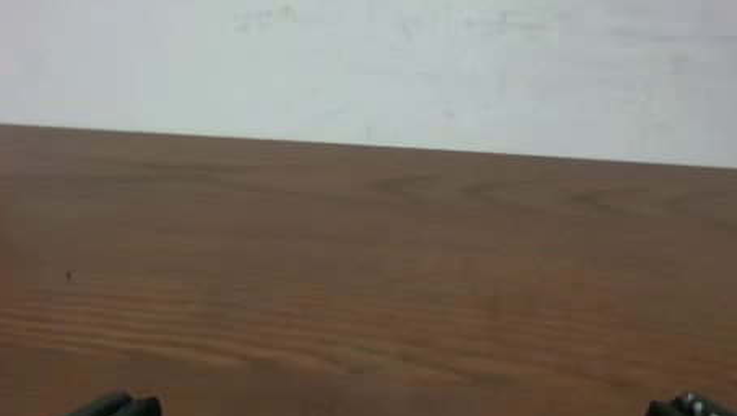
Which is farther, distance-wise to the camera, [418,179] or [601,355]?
[418,179]

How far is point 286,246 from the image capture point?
43.8cm

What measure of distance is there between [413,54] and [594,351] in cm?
36.2

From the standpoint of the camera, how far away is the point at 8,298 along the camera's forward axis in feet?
1.240

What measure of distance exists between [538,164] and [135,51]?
45.8cm

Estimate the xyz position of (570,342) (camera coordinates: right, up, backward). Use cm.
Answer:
(13.6, -9.0, -34.0)

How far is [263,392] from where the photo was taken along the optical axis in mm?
305

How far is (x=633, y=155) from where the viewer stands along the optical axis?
1.940 ft

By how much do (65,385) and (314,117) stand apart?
383 millimetres

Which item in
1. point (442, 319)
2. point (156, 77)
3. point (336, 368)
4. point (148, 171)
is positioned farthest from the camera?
point (156, 77)

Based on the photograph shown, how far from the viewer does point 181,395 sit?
0.303 metres

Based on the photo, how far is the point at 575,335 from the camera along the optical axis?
0.346 m

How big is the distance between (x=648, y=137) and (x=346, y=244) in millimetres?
380

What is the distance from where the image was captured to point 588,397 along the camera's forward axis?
0.984ft

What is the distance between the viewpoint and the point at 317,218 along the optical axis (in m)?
0.478

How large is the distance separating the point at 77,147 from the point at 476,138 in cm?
44.3

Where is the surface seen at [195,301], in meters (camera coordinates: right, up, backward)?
(-0.121, -0.066, -0.377)

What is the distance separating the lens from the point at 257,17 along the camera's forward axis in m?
0.567

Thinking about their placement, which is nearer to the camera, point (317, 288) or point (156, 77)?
point (317, 288)

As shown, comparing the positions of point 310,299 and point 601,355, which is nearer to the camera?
point 601,355

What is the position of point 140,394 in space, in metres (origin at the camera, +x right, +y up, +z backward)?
(-0.130, -0.106, -0.304)

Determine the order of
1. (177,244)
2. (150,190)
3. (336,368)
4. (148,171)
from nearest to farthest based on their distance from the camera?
(336,368) < (177,244) < (150,190) < (148,171)

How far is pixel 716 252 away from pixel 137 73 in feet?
2.017
